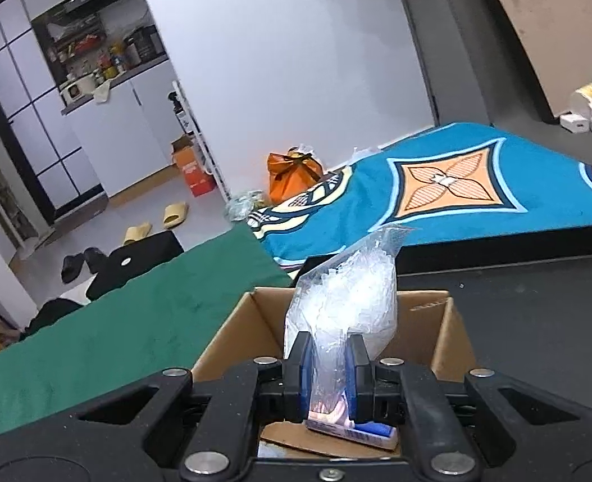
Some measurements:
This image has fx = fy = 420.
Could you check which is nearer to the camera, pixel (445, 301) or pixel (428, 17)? pixel (445, 301)
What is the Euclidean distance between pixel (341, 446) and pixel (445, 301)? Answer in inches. 4.9 in
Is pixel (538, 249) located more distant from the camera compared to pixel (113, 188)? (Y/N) N
